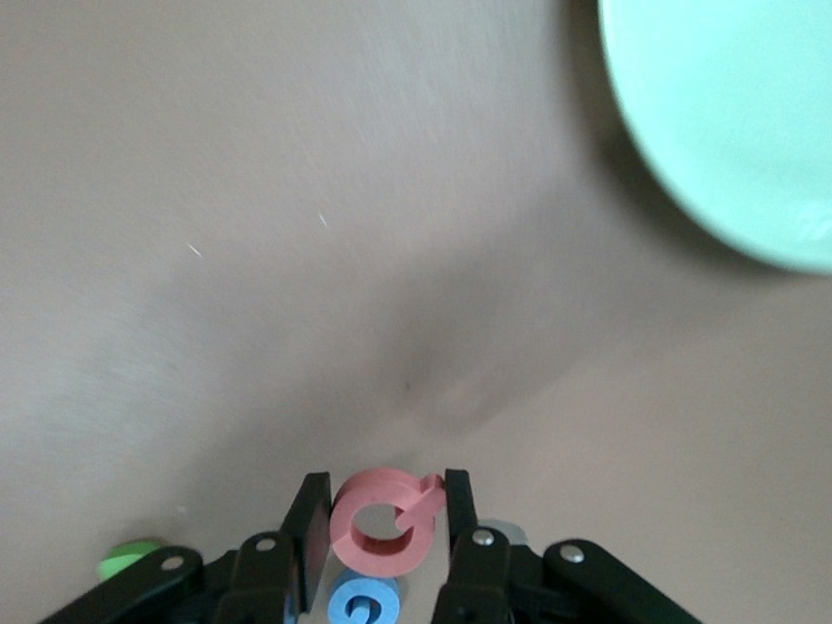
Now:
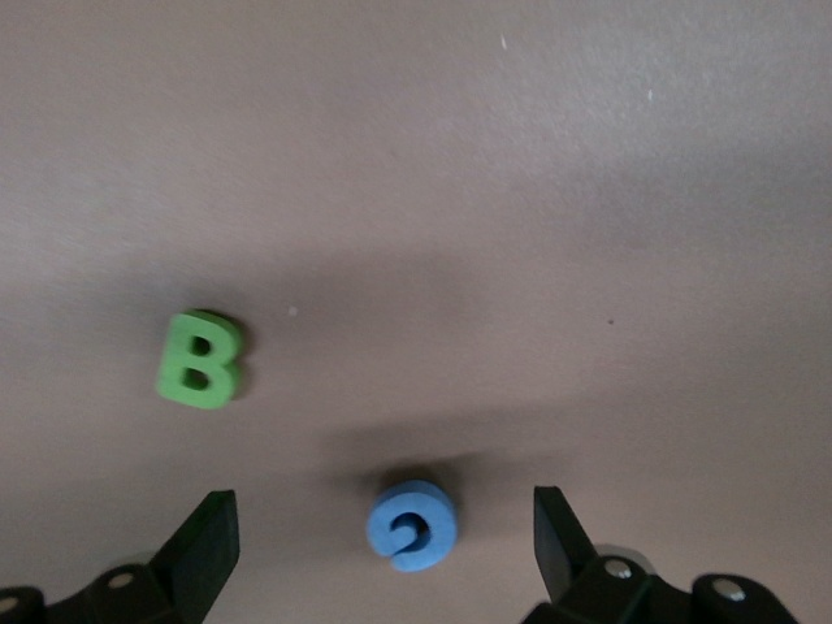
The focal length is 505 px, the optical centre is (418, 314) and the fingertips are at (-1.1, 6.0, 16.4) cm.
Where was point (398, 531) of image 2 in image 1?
[354, 613]
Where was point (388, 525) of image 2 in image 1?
[344, 610]
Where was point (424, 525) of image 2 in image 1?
[374, 603]
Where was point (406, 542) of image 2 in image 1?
[362, 621]
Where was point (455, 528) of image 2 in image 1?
[396, 594]
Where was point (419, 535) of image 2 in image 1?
[371, 612]
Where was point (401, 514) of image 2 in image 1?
[353, 596]
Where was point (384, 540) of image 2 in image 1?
[344, 622]
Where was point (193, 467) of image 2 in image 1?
out of view
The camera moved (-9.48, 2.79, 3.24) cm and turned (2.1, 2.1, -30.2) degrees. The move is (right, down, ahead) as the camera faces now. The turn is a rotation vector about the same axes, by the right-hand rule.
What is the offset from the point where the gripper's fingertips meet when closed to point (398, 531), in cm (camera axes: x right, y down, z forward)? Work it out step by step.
Same point in image 1: (354, 613)
Lens distortion: small
With the camera's turn undone = (354, 613) rotated by (-2.1, -2.1, 30.2) degrees = (183, 561)
Shift in x = 183 - 398 = -215 px
Pixels from centre = 183 - 418 = -235 px
Depth = (focal length · move right - pixels from centre · move ahead) / shift = (505 · (-9.48) - (-235) · 3.24) / (-215) = (-4787.4 - (-761.4)) / (-215) = -4026 / (-215) = 18.7 cm
Right of the camera = (x - centre x) · depth / focal length = (398 - 418) · 18.7 / 505 = -0.7 cm
Down from the camera = (y - centre y) · depth / focal length = (531 - 314) · 18.7 / 505 = 8.0 cm
Offset = (right, down, depth) - fingertips = (-0.7, 8.0, 18.7) - (-1.1, 6.0, 16.4) = (0.4, 2.0, 2.3) cm
If I closed now, would that point be between the fingertips? no
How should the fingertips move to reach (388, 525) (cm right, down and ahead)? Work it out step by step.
Same point in image 1: (344, 610)
Lens distortion: small
With the camera's turn undone = (344, 610) rotated by (-2.1, -2.1, 30.2) degrees = (176, 553)
Shift in x = 176 - 388 = -212 px
Pixels from centre = 176 - 418 = -242 px
Depth = (focal length · move right - pixels from centre · move ahead) / shift = (505 · (-9.48) - (-242) · 3.24) / (-212) = (-4787.4 - (-784.08)) / (-212) = -4003.32 / (-212) = 18.9 cm
Right of the camera = (x - centre x) · depth / focal length = (388 - 418) · 18.9 / 505 = -1.1 cm
Down from the camera = (y - centre y) · depth / focal length = (525 - 314) · 18.9 / 505 = 7.9 cm
Offset = (right, down, depth) - fingertips = (-1.1, 7.9, 18.9) - (-1.1, 6.0, 16.4) = (0.0, 1.9, 2.5) cm
If I closed now, would that point be between the fingertips? no
